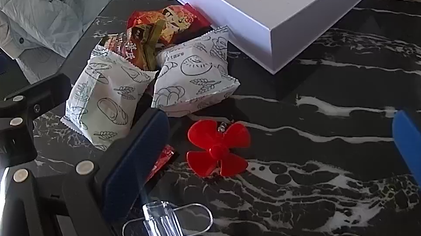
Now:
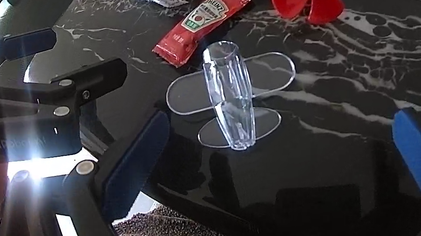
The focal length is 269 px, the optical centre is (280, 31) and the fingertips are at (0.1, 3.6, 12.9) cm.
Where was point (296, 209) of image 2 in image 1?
out of view
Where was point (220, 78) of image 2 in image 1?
[158, 230]
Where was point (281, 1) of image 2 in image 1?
[195, 165]
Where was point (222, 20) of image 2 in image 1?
[154, 172]
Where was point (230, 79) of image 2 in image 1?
[166, 232]
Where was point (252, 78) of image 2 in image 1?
[182, 223]
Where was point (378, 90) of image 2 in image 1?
[278, 230]
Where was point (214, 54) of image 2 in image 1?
[152, 211]
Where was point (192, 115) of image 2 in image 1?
out of view
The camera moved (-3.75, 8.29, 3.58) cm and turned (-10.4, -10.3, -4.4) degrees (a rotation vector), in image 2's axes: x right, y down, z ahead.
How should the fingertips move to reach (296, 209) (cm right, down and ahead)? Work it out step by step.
In image 1: out of view, so can't triangulate
Estimated depth ≈ 11.2 cm
Right of the camera ≈ 0.8 cm
Down from the camera ≈ 8.9 cm
Offset = (right, down, depth) - fingertips = (0.8, 8.9, 11.2) - (0.1, 3.6, 12.9) = (0.7, 5.3, -1.7) cm
Between the fingers? no
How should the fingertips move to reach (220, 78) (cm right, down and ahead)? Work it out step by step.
In image 1: (158, 230)
Lens distortion: too large to triangulate
Estimated depth ≈ 13.7 cm
Right of the camera = (x - centre x) × depth / focal length = (220 - 280) × 13.7 / 269 = -3.1 cm
Down from the camera = (y - centre y) × depth / focal length = (78 - 31) × 13.7 / 269 = 2.4 cm
Offset = (right, down, depth) - fingertips = (-3.1, 2.4, 13.7) - (0.1, 3.6, 12.9) = (-3.2, -1.2, 0.8) cm
Between the fingers? maybe
